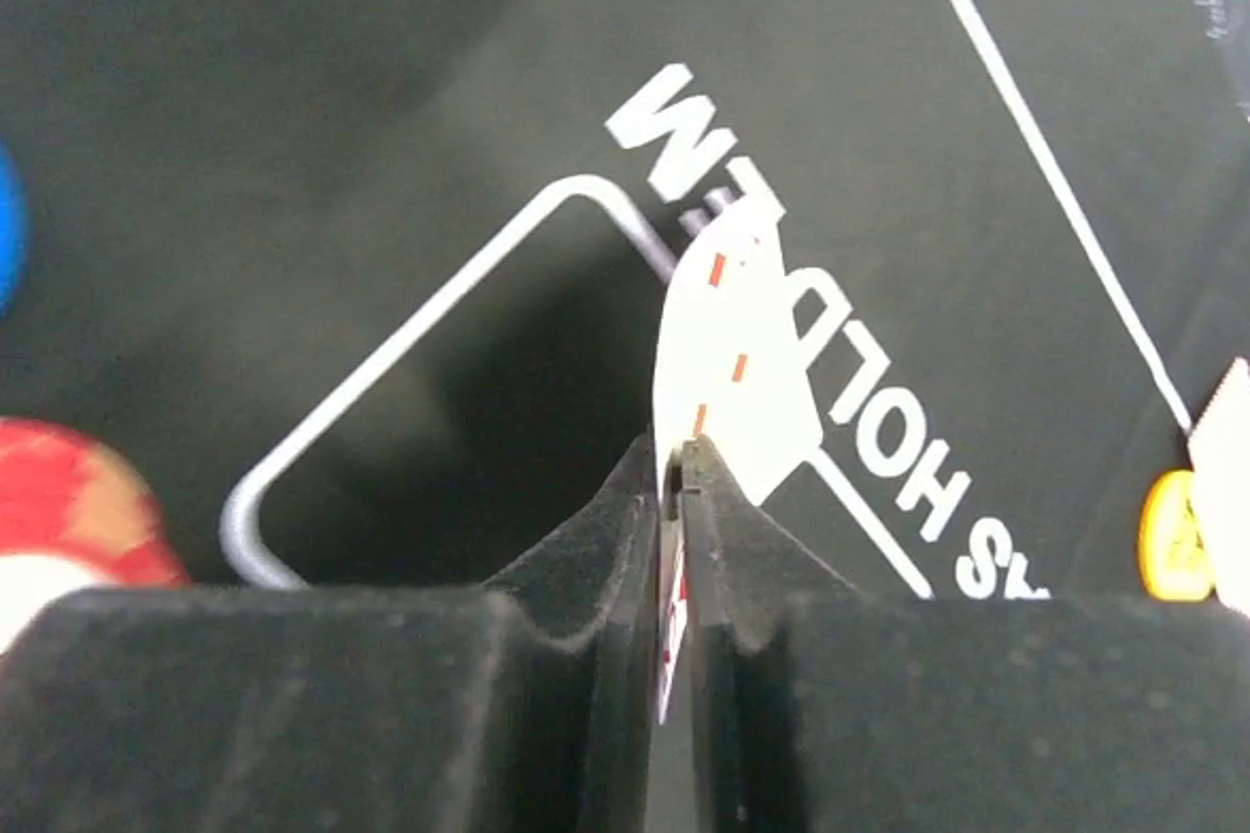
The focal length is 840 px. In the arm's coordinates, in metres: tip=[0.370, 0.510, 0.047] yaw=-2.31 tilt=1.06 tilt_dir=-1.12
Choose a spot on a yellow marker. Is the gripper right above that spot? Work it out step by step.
Yellow marker: pixel (1174, 564)
Going straight down, the gripper lands at: (672, 455)
Gap right in the image ≈ 0.217 m
Gap up in the image ≈ -0.045 m
Image right, in the arm's axes = (cos(yaw), sin(yaw)) = (cos(-2.31), sin(-2.31)) = (-0.674, -0.739)
Image up, in the arm's axes = (-sin(yaw), cos(yaw)) = (0.739, -0.674)
Move = gap right * image right + gap up * image up = 0.217 * (-0.674, -0.739) + (-0.045) * (0.739, -0.674) = (-0.180, -0.130) m
Target = tip + move = (0.370, 0.510) + (-0.180, -0.130) = (0.190, 0.380) m
Distance to move = sqrt((-0.180)^2 + (-0.130)^2) = 0.222 m
Lined up (within 0.02 m)? 0.222 >= 0.02, so no
